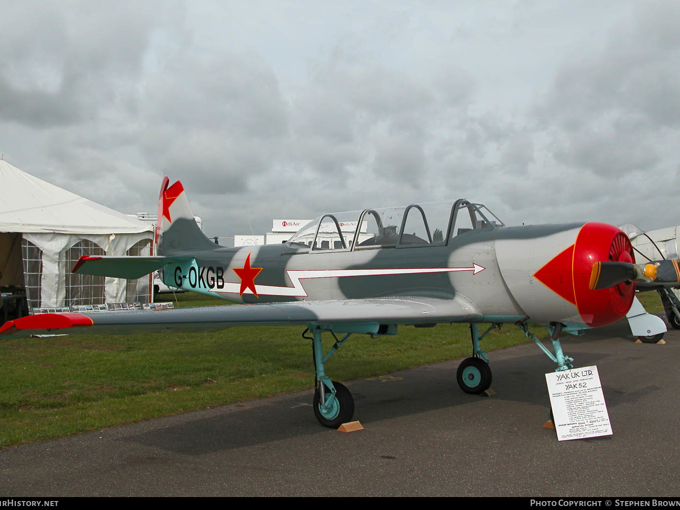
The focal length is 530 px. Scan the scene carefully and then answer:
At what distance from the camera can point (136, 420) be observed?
231 inches

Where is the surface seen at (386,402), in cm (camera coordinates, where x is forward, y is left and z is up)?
(669, -59, -187)

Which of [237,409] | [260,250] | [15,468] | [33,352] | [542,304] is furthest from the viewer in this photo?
[33,352]

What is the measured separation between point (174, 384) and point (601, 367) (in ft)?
23.2

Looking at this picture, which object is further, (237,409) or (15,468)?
(237,409)

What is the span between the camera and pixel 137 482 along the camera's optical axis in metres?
4.05

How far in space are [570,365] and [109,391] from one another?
580 centimetres

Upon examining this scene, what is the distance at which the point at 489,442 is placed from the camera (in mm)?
5013

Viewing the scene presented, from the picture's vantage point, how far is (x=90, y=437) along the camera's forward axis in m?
5.28

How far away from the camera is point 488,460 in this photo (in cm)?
449

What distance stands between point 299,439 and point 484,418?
2138 mm

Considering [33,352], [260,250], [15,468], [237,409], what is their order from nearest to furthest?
[15,468] → [237,409] → [260,250] → [33,352]

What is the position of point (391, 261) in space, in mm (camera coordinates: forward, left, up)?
(6381, -625, -81)

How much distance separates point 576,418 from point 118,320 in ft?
13.9

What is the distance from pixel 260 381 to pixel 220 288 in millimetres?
1654

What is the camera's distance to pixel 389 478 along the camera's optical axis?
409 centimetres

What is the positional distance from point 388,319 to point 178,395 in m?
3.40

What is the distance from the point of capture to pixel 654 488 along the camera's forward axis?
379cm

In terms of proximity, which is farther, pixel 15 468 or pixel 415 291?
pixel 415 291

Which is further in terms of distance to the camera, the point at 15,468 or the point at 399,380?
the point at 399,380

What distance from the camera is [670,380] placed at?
785 centimetres

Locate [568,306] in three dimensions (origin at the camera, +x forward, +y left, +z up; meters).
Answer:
(5.18, -2.23, -0.51)

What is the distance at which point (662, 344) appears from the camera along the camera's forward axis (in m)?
11.9
